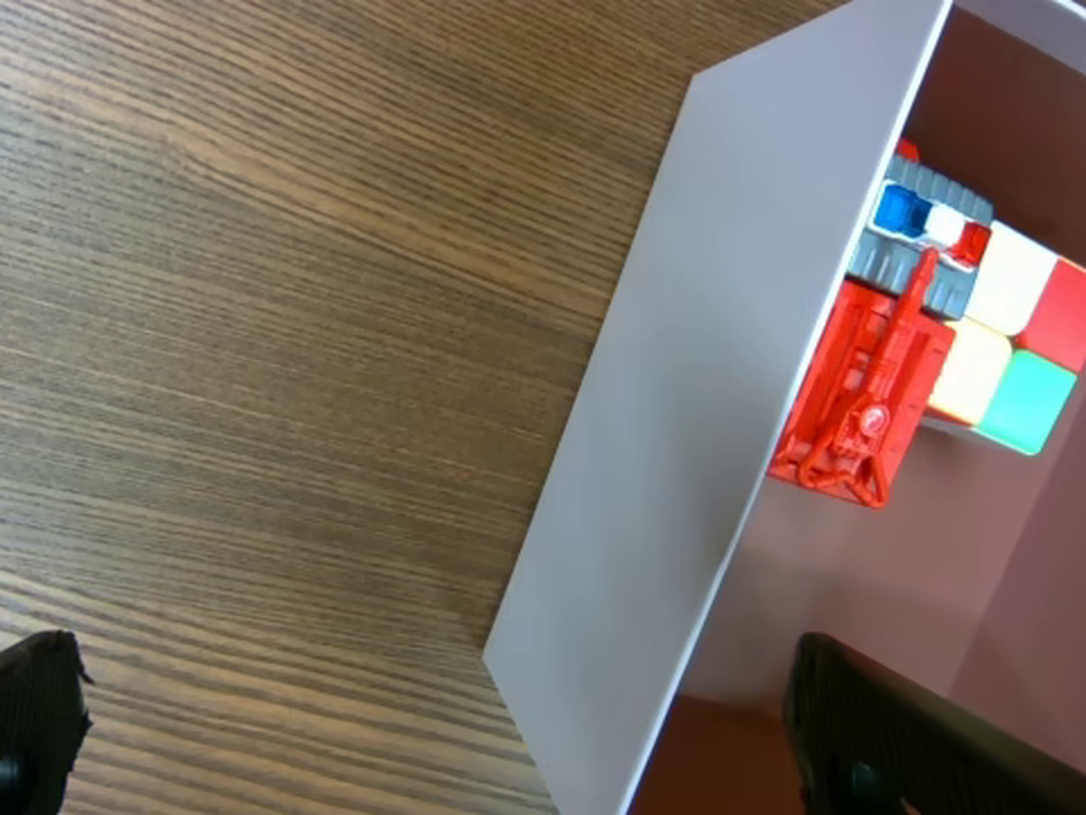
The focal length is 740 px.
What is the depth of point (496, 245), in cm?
21.5
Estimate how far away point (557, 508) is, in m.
0.217
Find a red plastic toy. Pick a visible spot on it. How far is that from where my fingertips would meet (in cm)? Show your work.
Where the fingertips would meet: pixel (431, 669), depth ≈ 9.5 cm
Red plastic toy: pixel (881, 352), depth ≈ 16.3 cm
Ahead = object depth - fingertip depth = 16.3 - 9.5 = 6.8 cm
Right of the fingertips ≈ 10.0 cm
Down from the fingertips ≈ -4.7 cm
Distance = sqrt(ahead^2 + right^2 + down^2) = sqrt(6.8^2 + 10.0^2 + (-4.7)^2) = 13.0 cm
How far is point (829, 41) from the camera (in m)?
0.153
